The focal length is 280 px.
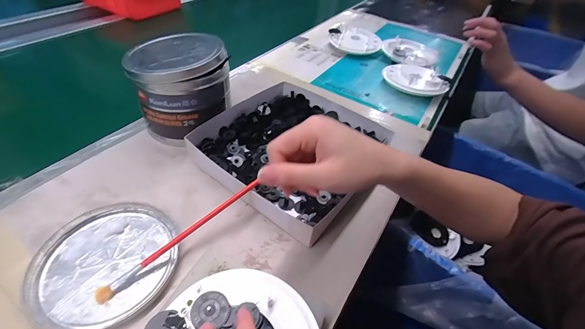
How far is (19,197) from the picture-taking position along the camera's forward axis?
31.8 cm

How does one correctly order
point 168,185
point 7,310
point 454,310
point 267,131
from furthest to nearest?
point 454,310 > point 267,131 > point 168,185 > point 7,310

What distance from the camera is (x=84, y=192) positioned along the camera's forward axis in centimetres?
32.7

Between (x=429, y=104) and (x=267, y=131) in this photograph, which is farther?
(x=429, y=104)

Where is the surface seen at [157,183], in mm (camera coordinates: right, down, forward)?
(-170, 24, 352)

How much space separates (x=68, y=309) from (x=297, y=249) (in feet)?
0.696

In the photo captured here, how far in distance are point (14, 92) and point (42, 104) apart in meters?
0.048

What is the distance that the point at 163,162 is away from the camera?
1.232ft

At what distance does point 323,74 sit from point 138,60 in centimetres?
34.4

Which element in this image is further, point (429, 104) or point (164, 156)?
point (429, 104)

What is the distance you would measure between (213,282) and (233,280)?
0.62 inches

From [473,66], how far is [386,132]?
33.16 inches

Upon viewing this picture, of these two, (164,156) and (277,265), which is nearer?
(277,265)

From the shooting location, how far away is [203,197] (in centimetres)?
33.8

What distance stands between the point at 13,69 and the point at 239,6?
1.725m

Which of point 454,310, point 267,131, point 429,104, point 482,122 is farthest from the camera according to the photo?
point 482,122

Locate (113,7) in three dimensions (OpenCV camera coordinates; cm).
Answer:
(-47.2, -41.4, 74.0)

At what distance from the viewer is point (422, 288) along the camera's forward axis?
0.476 metres

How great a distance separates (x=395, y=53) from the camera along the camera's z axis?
2.011ft

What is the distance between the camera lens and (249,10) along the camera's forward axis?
202.0 centimetres

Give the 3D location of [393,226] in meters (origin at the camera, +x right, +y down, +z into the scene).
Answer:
(0.180, 0.112, 0.503)

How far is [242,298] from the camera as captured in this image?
0.732ft

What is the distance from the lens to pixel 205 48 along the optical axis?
361 millimetres
